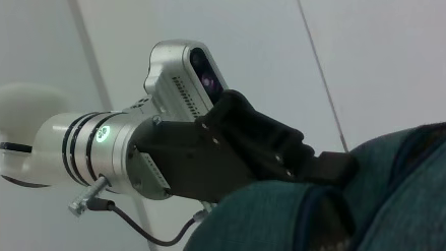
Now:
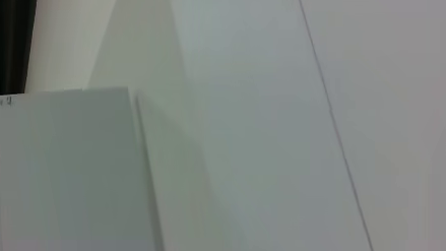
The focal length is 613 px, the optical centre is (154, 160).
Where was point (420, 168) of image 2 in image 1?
out of view
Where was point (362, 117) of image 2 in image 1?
out of view
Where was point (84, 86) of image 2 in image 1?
out of view
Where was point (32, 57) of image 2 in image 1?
out of view
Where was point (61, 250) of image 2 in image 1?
out of view
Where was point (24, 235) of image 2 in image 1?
out of view
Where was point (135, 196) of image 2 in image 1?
out of view
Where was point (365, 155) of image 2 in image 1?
out of view
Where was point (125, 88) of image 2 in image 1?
out of view
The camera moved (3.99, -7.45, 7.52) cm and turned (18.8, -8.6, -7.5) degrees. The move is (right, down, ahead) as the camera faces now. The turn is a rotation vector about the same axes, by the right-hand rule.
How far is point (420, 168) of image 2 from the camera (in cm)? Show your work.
In image 1: out of view, so can't triangulate
Estimated depth ≈ 57.4 cm
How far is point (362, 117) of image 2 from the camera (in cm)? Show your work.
In image 1: out of view, so can't triangulate
Estimated depth ≈ 64.5 cm
